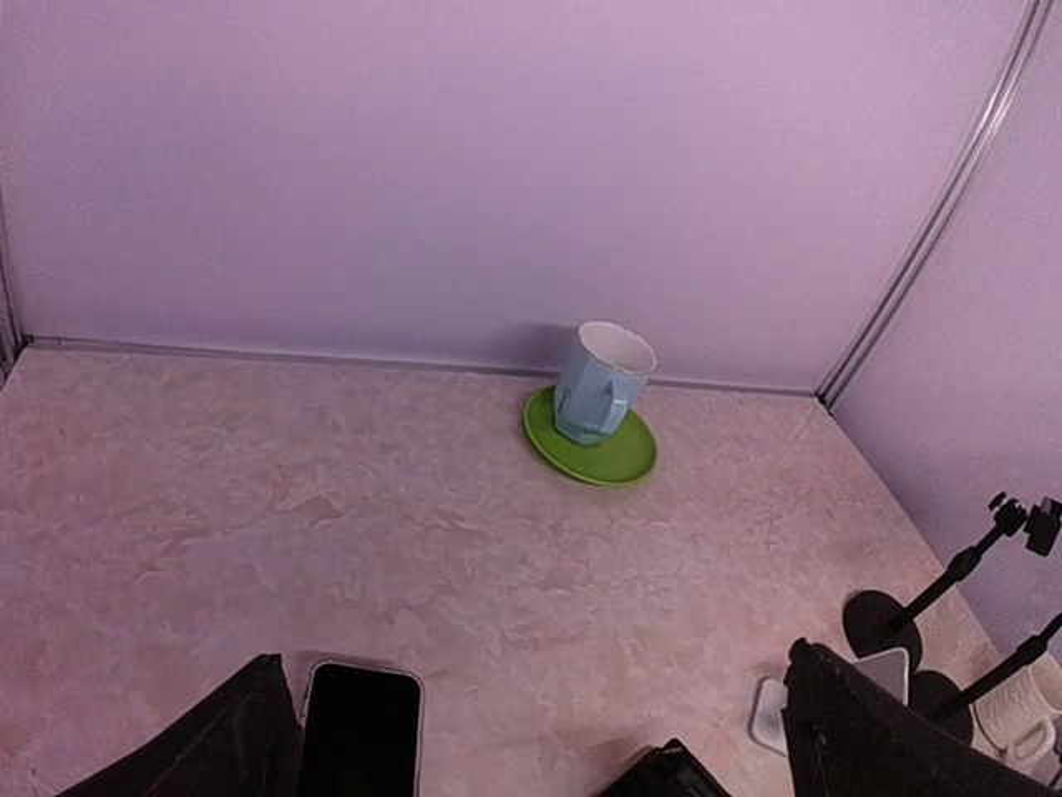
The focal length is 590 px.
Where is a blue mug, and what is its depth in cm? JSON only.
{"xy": [606, 397], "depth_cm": 55.5}
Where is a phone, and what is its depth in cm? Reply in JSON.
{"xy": [362, 713], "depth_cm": 31.8}
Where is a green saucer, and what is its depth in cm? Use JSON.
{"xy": [621, 460], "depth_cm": 61.2}
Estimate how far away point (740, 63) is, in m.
0.516
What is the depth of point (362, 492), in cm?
48.2
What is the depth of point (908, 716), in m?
0.063
